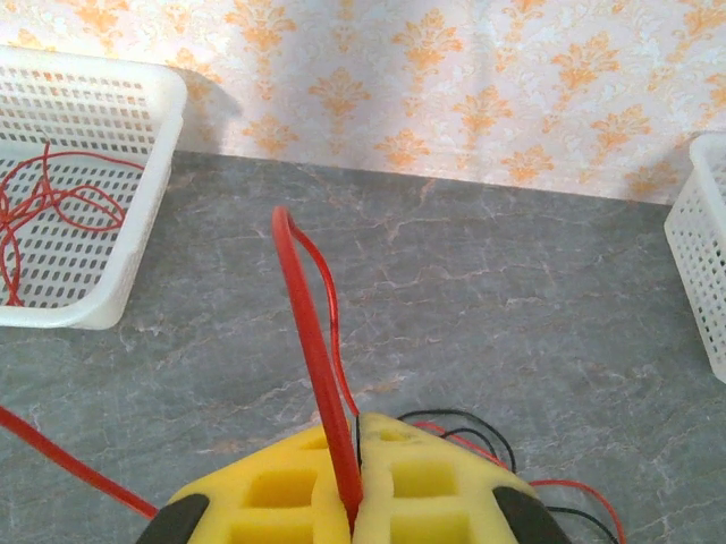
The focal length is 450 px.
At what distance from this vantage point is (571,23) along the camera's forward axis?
36.2 centimetres

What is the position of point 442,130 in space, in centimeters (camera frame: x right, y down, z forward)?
(8.9, -14.8, 46.4)

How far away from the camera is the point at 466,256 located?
469 mm

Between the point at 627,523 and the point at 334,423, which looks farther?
the point at 627,523

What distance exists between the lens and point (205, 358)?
0.390 meters

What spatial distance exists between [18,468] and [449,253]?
41.4 centimetres

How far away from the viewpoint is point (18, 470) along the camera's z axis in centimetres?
33.5

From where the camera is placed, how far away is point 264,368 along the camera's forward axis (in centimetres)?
39.1

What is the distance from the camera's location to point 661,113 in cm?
43.0

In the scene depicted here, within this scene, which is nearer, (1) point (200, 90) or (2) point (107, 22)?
(2) point (107, 22)

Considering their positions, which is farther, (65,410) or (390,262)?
(390,262)

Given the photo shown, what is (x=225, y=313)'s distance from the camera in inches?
16.25

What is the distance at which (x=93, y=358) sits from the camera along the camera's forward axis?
381 mm

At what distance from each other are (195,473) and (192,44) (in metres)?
0.365

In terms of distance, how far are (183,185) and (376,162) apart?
0.213 metres

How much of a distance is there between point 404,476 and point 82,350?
399mm

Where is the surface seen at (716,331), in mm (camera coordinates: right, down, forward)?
(336, 55, 414)

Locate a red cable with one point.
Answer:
[307, 319]
